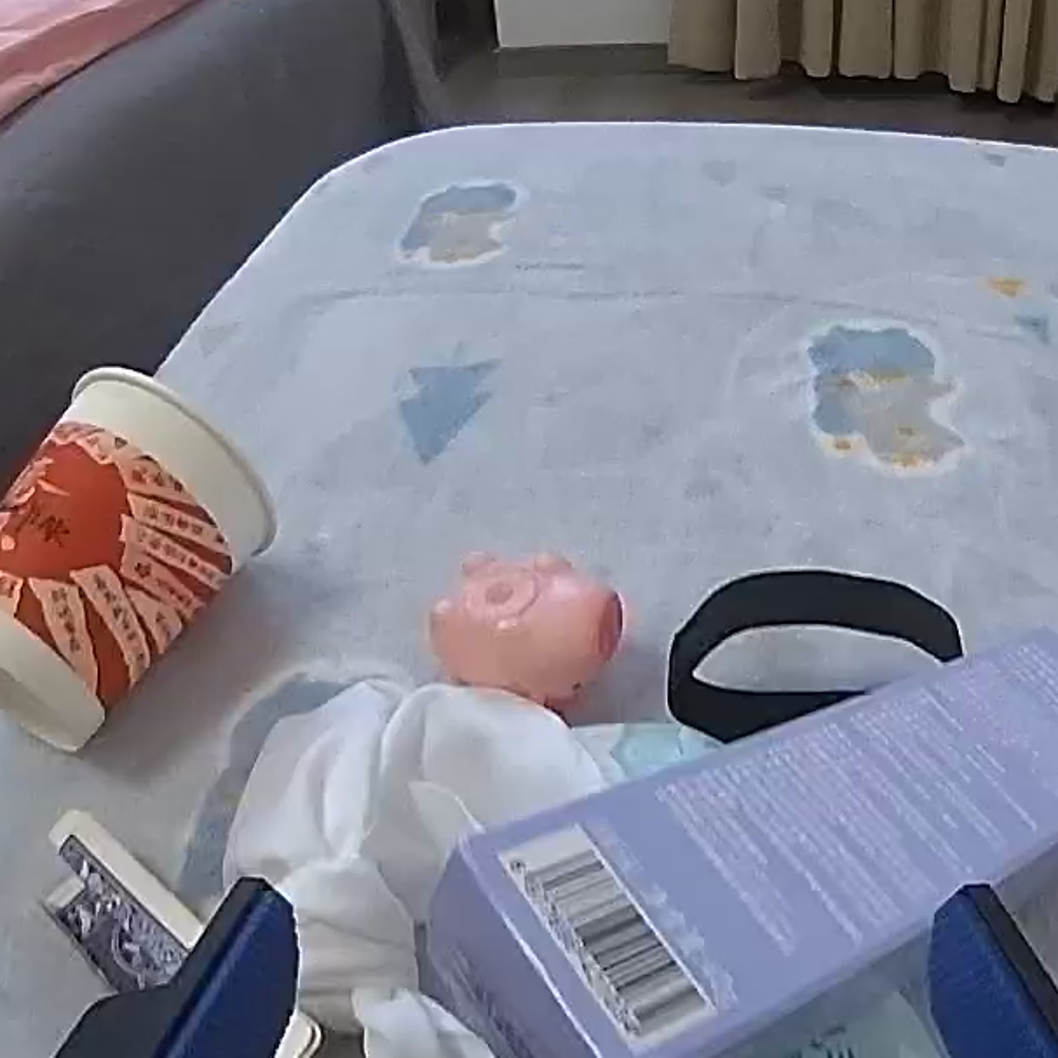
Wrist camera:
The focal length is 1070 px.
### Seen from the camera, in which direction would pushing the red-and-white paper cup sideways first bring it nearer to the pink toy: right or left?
right

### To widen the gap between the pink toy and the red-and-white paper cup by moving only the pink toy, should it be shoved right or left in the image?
right

